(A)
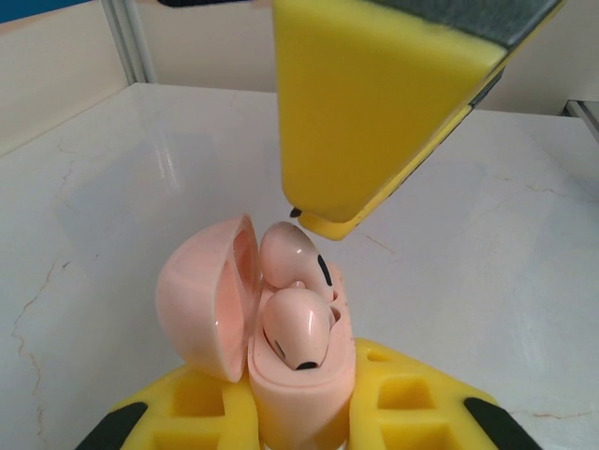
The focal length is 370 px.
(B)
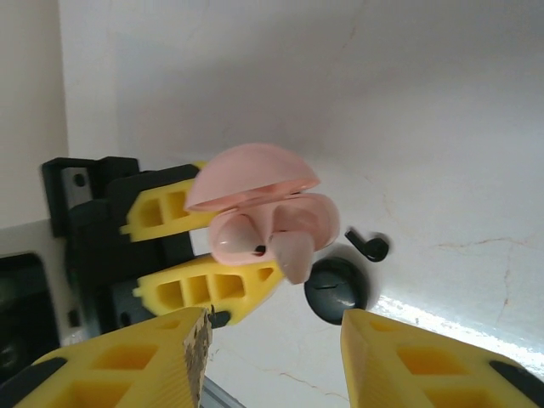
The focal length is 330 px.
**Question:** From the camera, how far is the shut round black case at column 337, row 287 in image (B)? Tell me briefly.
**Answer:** 23.2 cm from the camera.

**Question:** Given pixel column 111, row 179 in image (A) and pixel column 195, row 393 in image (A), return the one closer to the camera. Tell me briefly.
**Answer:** The closer one is pixel column 195, row 393 in image (A).

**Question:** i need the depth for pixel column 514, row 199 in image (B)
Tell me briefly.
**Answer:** I'd estimate 17.5 cm.

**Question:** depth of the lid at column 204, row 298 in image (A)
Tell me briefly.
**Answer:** Somewhere near 6.1 cm.

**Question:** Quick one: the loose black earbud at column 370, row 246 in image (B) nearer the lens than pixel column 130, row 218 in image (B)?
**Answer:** No.

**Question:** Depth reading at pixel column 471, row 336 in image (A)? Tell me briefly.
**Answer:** The camera is 24.3 cm from pixel column 471, row 336 in image (A).

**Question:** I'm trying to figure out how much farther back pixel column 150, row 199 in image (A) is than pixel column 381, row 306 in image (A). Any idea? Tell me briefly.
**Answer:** The gap is 11.4 cm.

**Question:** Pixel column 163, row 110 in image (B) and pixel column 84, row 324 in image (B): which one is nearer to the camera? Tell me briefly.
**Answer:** Closer: pixel column 84, row 324 in image (B)

